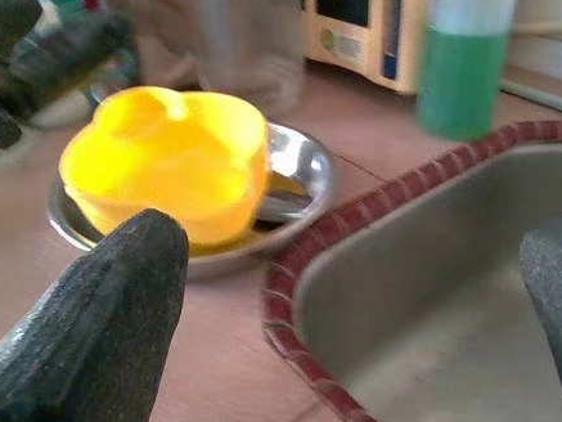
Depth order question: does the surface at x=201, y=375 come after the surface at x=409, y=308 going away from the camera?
No.
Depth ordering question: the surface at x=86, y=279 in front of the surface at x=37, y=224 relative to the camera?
Yes.
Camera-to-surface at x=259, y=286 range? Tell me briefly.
Estimated at 27.2 centimetres.
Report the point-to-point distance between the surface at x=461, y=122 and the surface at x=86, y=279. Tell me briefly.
It's about 36.1 centimetres.
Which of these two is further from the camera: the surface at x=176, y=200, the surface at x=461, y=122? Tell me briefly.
The surface at x=461, y=122 is further.
